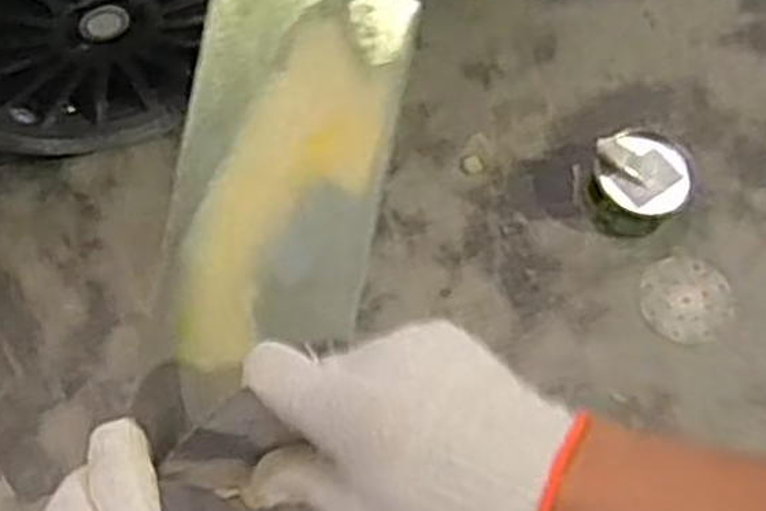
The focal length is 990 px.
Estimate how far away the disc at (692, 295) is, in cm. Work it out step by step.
Endpoints: (639, 301), (733, 301)
Physical size ≈ 14.9 cm
Size in pixels = 733 − 639 = 94 px
Distance = focal length × physical size / size in pixels = 990 × 14.9 / 94 = 156.9 cm
